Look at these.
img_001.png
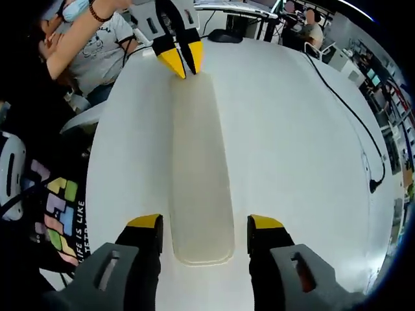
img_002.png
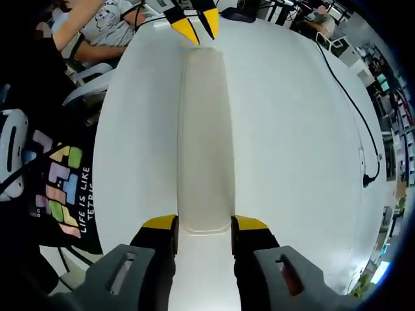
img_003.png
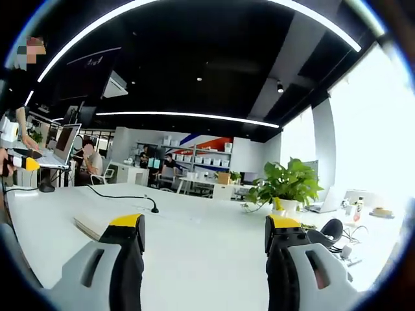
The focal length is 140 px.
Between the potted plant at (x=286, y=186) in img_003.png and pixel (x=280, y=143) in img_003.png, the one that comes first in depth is the potted plant at (x=286, y=186) in img_003.png.
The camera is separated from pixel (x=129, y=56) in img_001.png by 27.0 cm.
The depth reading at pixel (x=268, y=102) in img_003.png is 289.9 cm.
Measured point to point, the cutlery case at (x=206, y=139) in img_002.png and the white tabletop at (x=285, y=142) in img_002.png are 11.9 cm apart.
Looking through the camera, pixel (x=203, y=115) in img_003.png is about 385.9 cm away.
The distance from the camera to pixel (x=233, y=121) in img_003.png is 463.1 cm.
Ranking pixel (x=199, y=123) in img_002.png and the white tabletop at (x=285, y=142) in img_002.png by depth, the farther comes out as the white tabletop at (x=285, y=142) in img_002.png.
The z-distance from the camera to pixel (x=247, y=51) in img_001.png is 26.8 cm.
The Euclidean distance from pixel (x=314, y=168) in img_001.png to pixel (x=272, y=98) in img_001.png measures 13.5 cm.
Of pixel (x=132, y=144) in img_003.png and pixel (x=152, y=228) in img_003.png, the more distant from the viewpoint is pixel (x=132, y=144) in img_003.png.
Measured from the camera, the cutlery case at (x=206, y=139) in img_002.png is 13.1 cm away.
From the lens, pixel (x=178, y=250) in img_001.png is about 9.4 cm away.
